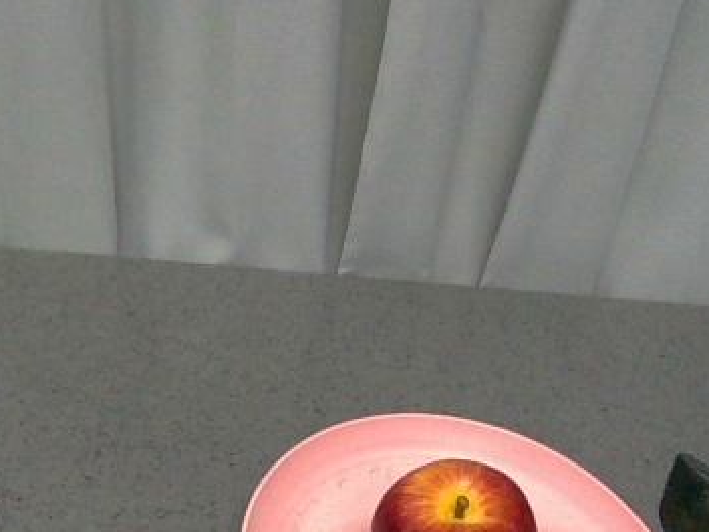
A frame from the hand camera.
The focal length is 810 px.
Prompt: Compute the depth of the spot at (699,192) in camera coordinates. A rough figure will do. Say it as you would aloud.
Response: Twenty-eight inches.

Prompt: which one is more distant the spot at (504,462) or the spot at (508,184)
Response: The spot at (508,184).

Prompt: Does the camera see the spot at (115,234) at a greater distance than the spot at (55,23)? Answer yes or no.
Response: Yes.

